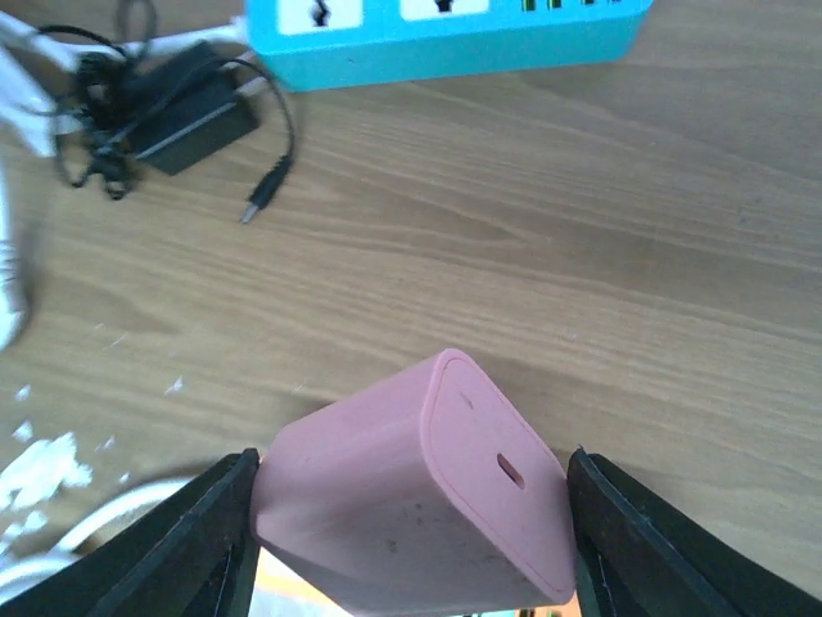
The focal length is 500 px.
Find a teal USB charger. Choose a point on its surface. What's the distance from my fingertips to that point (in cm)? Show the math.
Where the fingertips would meet: pixel (415, 483), depth ≈ 9.6 cm
Teal USB charger: pixel (317, 44), depth ≈ 19.8 cm
Ahead = object depth − fingertip depth = 19.8 − 9.6 = 10.2 cm
Right of the fingertips ≈ -3.8 cm
Down from the fingertips ≈ -13.9 cm
Straight-line distance = √(ahead² + right² + down²) = √(10.2² + (-3.8)² + (-13.9)²) = 17.7 cm
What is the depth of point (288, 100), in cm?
23.1
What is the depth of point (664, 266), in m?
0.21
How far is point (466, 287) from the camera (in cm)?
21.6
